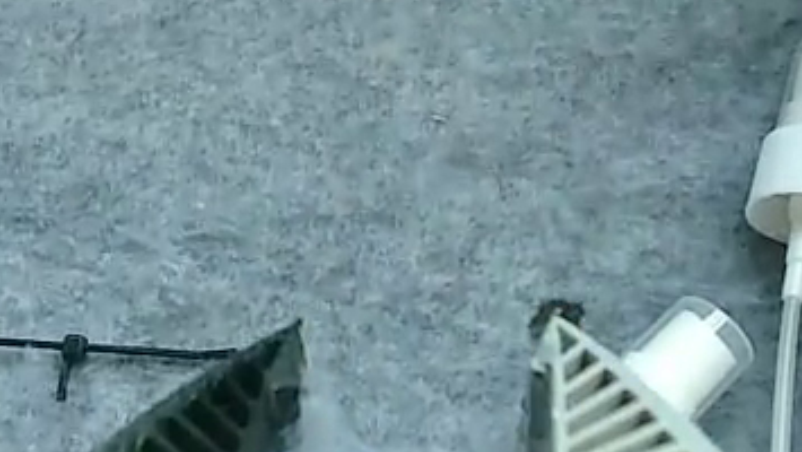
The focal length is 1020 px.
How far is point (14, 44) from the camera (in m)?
0.244
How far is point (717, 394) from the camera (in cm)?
19.4
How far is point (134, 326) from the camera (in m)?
0.217
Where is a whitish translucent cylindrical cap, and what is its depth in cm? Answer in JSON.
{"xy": [696, 351], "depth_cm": 18.9}
